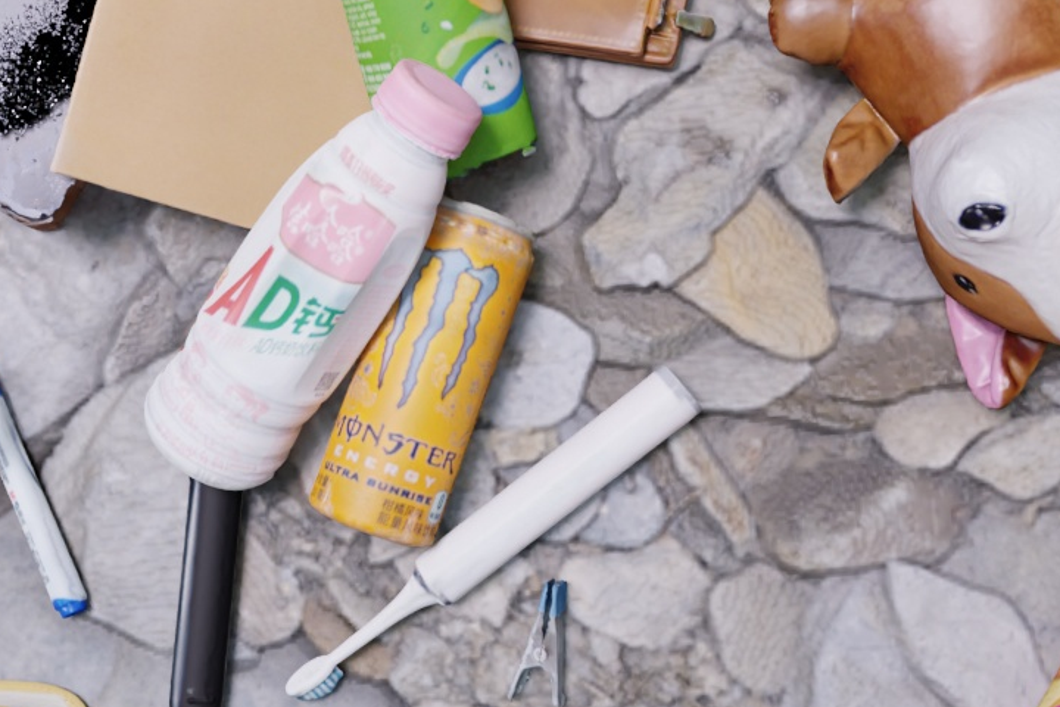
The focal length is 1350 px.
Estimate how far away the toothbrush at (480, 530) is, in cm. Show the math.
Edge pixels: (290, 695), (684, 387)
True span parallel to the image plane ≈ 21.9 cm
Span in the image = √((684 − 290)² + (695 − 387)²) = 500 px
Distance from the camera = focal length × true span / span in the image = 1350 × 21.9 / 500 = 59.1 cm
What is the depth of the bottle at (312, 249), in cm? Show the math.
Edge pixels: (447, 78), (184, 474)
True span parallel to the image plane ≈ 19.9 cm
Span in the image = √((447 − 184)² + (474 − 78)²) = 475 px
Distance from the camera = focal length × true span / span in the image = 1350 × 19.9 / 475 = 56.6 cm
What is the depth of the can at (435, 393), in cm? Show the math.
Edge pixels: (482, 207), (367, 532)
True span parallel to the image plane ≈ 15.1 cm
Span in the image = √((482 − 367)² + (532 − 207)²) = 345 px
Distance from the camera = focal length × true span / span in the image = 1350 × 15.1 / 345 = 59.1 cm
